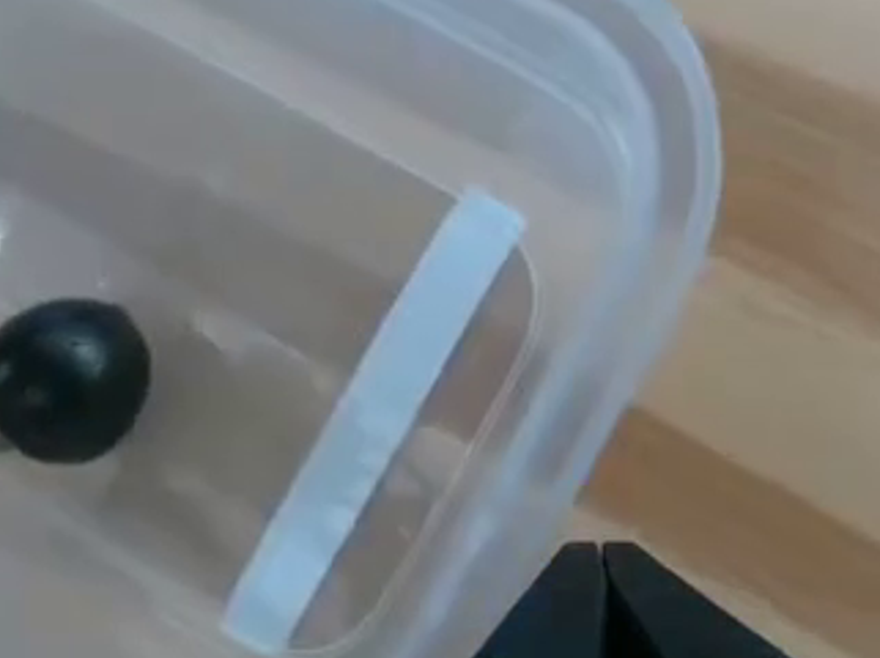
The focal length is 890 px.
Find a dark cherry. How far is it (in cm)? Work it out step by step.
Position in the image: (64, 368)
Edge pixels: (5, 438), (127, 316)
Size in the image = √((127 − 5)² + (438 − 316)²) = 173 px
Physical size ≈ 2.8 cm
Depth = focal length × physical size / size in the image = 890 × 2.8 / 173 = 14.4 cm
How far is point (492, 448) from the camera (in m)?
0.143
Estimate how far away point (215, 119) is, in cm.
15.4
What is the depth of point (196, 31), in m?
0.156
